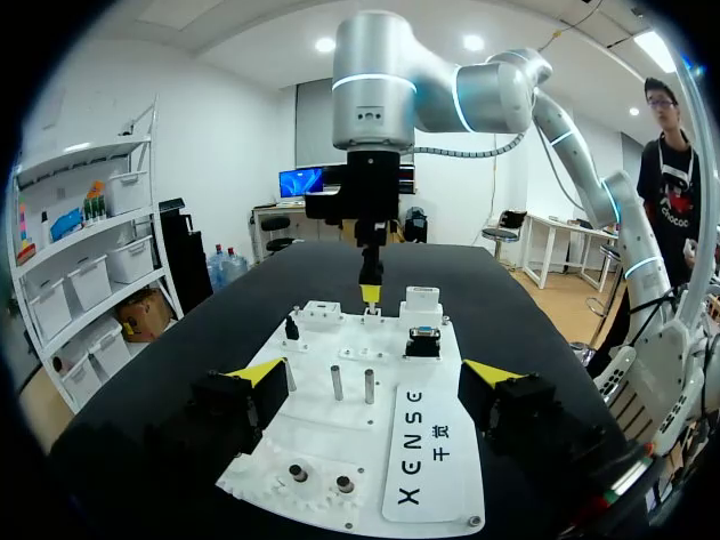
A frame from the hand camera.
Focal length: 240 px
How far is pixel [224, 200] from me, looking through this camera? Use m. A rough figure will do. Answer in JSON. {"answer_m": 2.17}
Less than 0.36m between the lens and pixel [326, 426]? Answer in JSON. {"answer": true}
i need the depth for pixel [435, 347]
Use m. A rough figure will do. Answer in JSON. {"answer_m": 0.25}
Which object has the greater depth, pixel [470, 460] or pixel [228, 148]? Answer in JSON. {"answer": "pixel [228, 148]"}
What is the true 3D distance from pixel [435, 347] to pixel [470, 460]? Use m. A rough figure will do. Answer in JSON. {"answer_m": 0.14}
What's the camera depth reading for pixel [385, 93]? Use m. A rough figure will do. Answer in JSON. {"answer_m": 0.19}
Please report the distance between the lens and pixel [496, 129]. Use m. A rough figure will do. Answer in JSON. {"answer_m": 0.24}
Quick check: how far is pixel [228, 148] from pixel [224, 200]? Use m. A rough figure will do. Answer in JSON. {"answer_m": 0.58}
